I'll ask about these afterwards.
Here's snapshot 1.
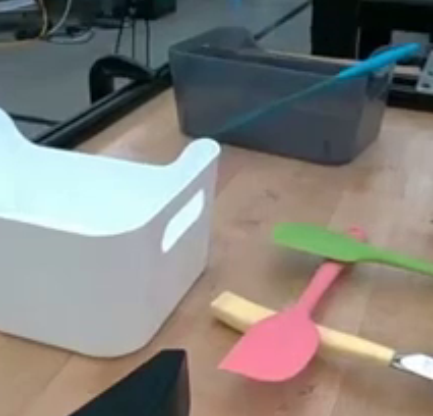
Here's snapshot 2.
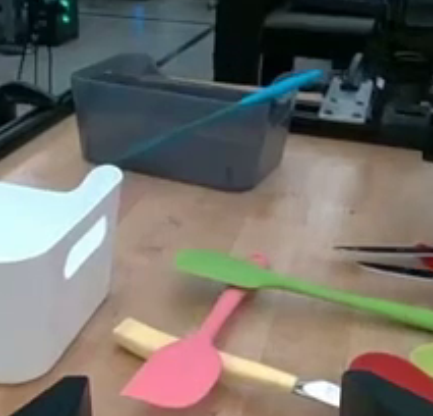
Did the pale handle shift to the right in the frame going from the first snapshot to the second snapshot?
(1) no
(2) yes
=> 1
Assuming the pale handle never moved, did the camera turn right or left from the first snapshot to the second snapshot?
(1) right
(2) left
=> 1
